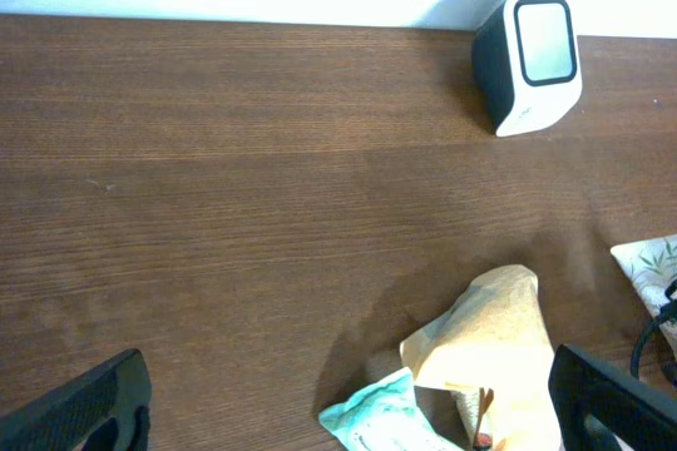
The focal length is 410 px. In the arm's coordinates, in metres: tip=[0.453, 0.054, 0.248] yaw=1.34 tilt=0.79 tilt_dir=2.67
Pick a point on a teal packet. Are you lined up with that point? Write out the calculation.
Teal packet: pixel (377, 421)
Going straight down, the gripper lands at: (276, 357)
Error right in the image: about 0.075 m
Error up in the image: about -0.045 m
Image right, in the arm's axes = (cos(yaw), sin(yaw)) = (cos(1.34), sin(1.34)) = (0.229, 0.973)
Image up, in the arm's axes = (-sin(yaw), cos(yaw)) = (-0.973, 0.229)
Move = error right * image right + error up * image up = 0.075 * (0.229, 0.973) + (-0.045) * (-0.973, 0.229) = (0.061, 0.063) m
New position = tip + move = (0.453, 0.054) + (0.061, 0.063) = (0.514, 0.117) m
Distance to move = sqrt(0.061^2 + 0.063^2) = 0.088 m
Lined up (within 0.02 m)? 0.088 >= 0.02, so no
